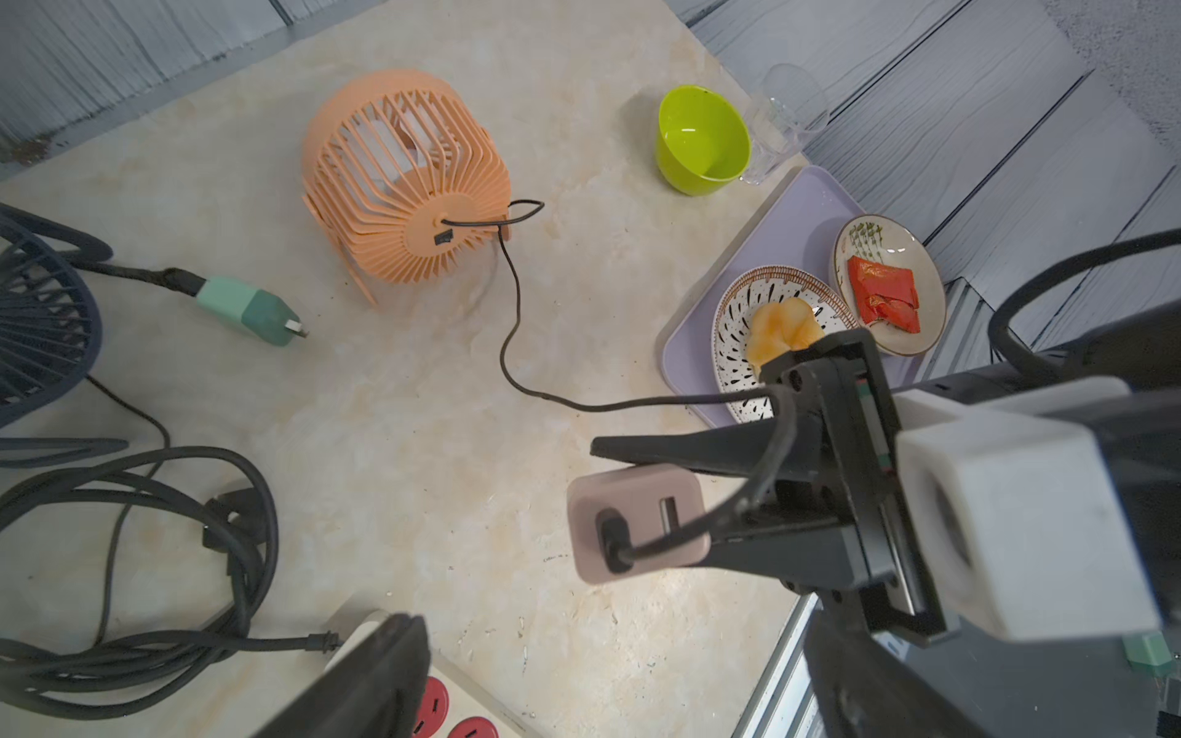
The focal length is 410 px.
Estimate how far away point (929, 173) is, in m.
0.55
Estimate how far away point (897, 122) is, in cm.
53.3
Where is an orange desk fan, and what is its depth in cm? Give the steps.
Location: (403, 167)
Edge pixels: (321, 225), (479, 126)
Apparent size = sqrt((479 - 321)^2 + (225 - 126)^2) = 186 px
Physical size ≈ 12.6 cm
Distance = focal length * physical size / apparent size = 410 * 12.6 / 186 = 27.8 cm
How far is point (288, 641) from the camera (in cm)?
27.4
